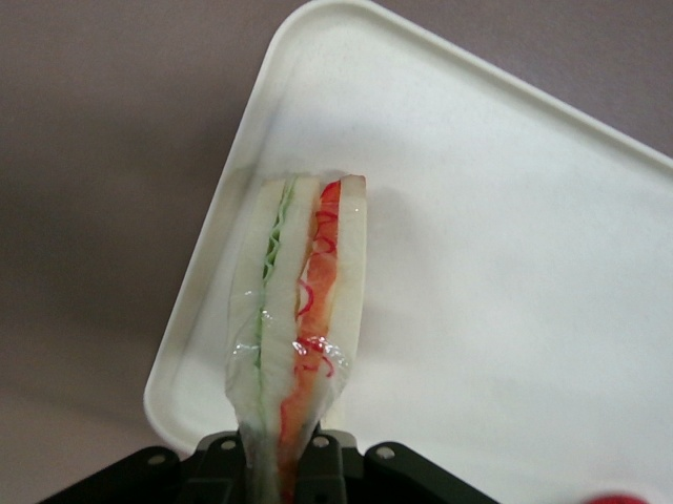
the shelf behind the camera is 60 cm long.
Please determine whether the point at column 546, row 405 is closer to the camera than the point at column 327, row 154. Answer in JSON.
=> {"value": false}
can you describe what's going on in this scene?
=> a black gripper at the bottom of the view is holding a wrapped sandwich over a white tray with rounded corners. the sandwich has white bread with green and reddish fillings showing. the tray sits on a brownish-grey surface, and a bit of something red peeks in at the bottom right.
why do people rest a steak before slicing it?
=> resting lets the juices settle back into the meat so fewer run out when you cut it.
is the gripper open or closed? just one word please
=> closed
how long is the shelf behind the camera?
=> the shelf is 60 cm long.
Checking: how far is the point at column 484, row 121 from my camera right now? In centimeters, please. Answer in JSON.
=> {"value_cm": 18.9}
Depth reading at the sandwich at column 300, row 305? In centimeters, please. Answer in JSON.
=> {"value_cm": 14.7}
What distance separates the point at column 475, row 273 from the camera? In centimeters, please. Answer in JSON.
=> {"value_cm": 21.1}
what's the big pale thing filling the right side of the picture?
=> a white tray
